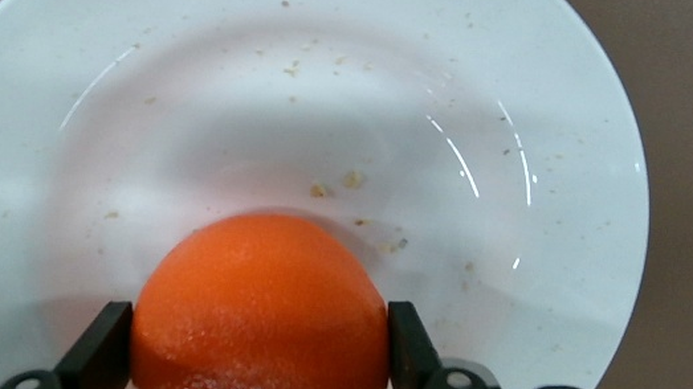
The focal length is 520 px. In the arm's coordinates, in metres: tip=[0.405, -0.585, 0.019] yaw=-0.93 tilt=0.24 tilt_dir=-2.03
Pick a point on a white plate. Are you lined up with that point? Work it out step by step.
White plate: at (264, 29)
Going straight down, the gripper lands at: (260, 319)
Error right in the image ~ 0.006 m
Error up in the image ~ 0.089 m
Image right, in the arm's axes = (cos(yaw), sin(yaw)) = (cos(-0.93), sin(-0.93)) = (0.598, -0.802)
Image up, in the arm's axes = (-sin(yaw), cos(yaw)) = (0.802, 0.598)
Move = error right * image right + error up * image up = 0.006 * (0.598, -0.802) + 0.089 * (0.802, 0.598) = (0.075, 0.048) m
Goal = tip + move = (0.405, -0.585) + (0.075, 0.048) = (0.480, -0.537) m
Length of the move = sqrt(0.075**2 + 0.048**2) = 0.089 m
Lined up (within 0.02 m)? 0.089 >= 0.02, so no
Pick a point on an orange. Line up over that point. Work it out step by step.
Orange: at (256, 312)
Going straight down, the gripper lands at: (260, 319)
Error right in the image ~ -0.001 m
Error up in the image ~ 0.023 m
Image right, in the arm's axes = (cos(yaw), sin(yaw)) = (cos(-0.93), sin(-0.93)) = (0.598, -0.802)
Image up, in the arm's axes = (-sin(yaw), cos(yaw)) = (0.802, 0.598)
Move = error right * image right + error up * image up = -0.001 * (0.598, -0.802) + 0.023 * (0.802, 0.598) = (0.018, 0.015) m
Goal = tip + move = (0.405, -0.585) + (0.018, 0.015) = (0.423, -0.570) m
Length of the move = sqrt(0.018**2 + 0.015**2) = 0.023 m
Already lined up (within 0.02 m)? 0.023 >= 0.02, so no
